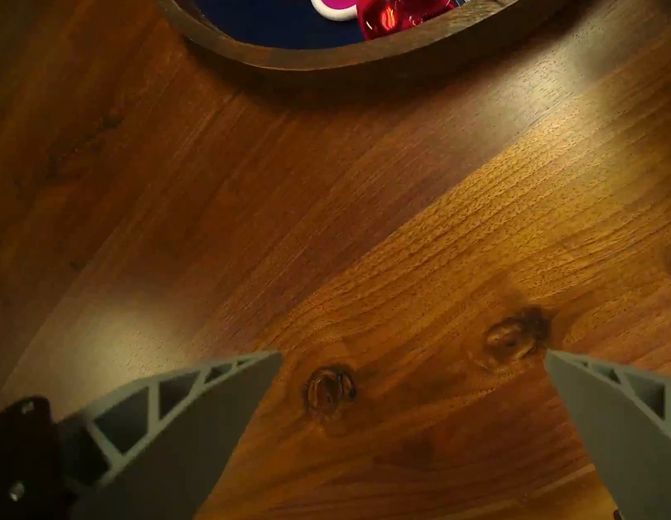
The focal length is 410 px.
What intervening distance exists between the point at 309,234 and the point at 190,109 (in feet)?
0.528

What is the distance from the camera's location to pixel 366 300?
289 mm

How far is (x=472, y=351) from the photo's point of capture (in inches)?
10.10

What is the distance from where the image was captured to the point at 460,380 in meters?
0.261

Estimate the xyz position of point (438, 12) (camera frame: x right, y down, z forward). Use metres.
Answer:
(0.059, -0.152, 0.227)

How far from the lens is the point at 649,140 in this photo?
20.0cm

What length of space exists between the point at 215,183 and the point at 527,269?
25.4 centimetres

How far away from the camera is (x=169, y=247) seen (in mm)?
372

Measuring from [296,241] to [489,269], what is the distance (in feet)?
0.474

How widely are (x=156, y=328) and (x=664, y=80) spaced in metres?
0.441

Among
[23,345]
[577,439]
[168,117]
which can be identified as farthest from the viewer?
[23,345]

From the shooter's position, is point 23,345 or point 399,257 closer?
point 399,257

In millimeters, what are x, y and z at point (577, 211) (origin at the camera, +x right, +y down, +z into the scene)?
(146, -29, 222)

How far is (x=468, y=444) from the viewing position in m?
0.261

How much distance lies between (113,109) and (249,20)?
0.605 feet

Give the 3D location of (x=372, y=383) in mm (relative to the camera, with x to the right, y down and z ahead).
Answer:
(25, 90, 291)

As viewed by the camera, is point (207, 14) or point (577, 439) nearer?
point (577, 439)

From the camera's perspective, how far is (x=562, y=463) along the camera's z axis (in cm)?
23.3

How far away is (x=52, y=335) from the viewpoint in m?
0.472

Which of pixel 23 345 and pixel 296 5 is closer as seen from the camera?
pixel 296 5

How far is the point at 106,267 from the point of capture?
41.5 centimetres

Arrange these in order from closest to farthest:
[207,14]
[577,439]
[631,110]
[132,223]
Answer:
[631,110]
[577,439]
[207,14]
[132,223]

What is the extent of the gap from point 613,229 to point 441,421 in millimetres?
170
